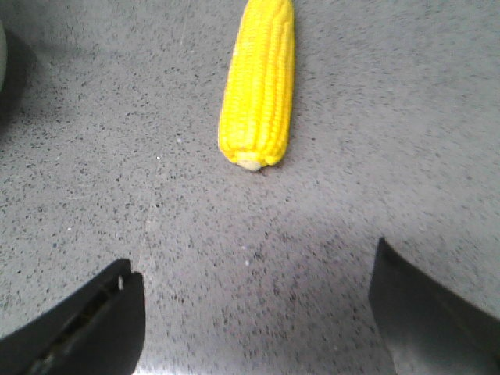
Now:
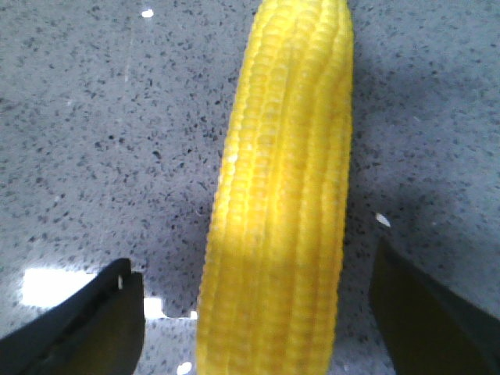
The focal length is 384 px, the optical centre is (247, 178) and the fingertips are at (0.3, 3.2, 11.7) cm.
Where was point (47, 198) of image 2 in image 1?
[137, 95]
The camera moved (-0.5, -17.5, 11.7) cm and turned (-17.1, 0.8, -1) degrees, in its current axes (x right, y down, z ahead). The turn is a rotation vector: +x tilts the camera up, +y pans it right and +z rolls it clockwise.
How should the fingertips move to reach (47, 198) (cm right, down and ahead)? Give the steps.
In image 1: (137, 95)
Lens distortion: small
Without the rotation = (137, 95) rotated by (17.1, -0.8, 1) degrees = (120, -41)
Shift in y = -41 - 198 = -239 px
Pixels from centre = -41 - 178 = -219 px
Depth = (focal length * move down - pixels from centre * move ahead) / shift = (384 * (-17.5) - (-219) * 11.7) / (-239) = (-6720 - (-2562.3)) / (-239) = -4157.7 / (-239) = 17.4 cm
Right of the camera = (x - centre x) * depth / focal length = (47 - 247) * 17.4 / 384 = -9.1 cm
Down from the camera = (y - centre y) * depth / focal length = (198 - 178) * 17.4 / 384 = 0.9 cm
From the fingertips = (right, down, depth) - fingertips = (-9.1, 0.9, 17.4) - (0.3, 3.2, 11.7) = (-9.4, -2.3, 5.7) cm
If I closed now, would that point be between the fingertips? no
